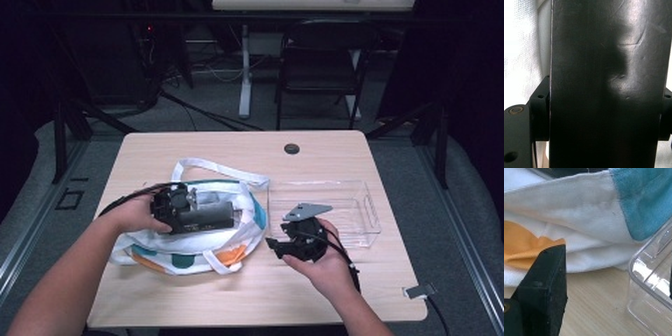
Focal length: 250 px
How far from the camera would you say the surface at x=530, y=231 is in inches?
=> roughly 9.0 in
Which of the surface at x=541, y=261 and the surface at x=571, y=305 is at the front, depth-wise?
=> the surface at x=541, y=261
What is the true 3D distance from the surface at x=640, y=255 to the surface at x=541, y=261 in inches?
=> roughly 2.9 in
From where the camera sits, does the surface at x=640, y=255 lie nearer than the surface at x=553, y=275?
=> nope
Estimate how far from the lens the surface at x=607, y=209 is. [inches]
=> roughly 6.6 in
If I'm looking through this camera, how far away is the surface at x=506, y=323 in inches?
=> roughly 2.6 in
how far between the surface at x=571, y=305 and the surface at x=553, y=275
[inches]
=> roughly 5.5 in
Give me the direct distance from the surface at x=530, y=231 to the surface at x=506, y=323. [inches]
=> roughly 6.7 in
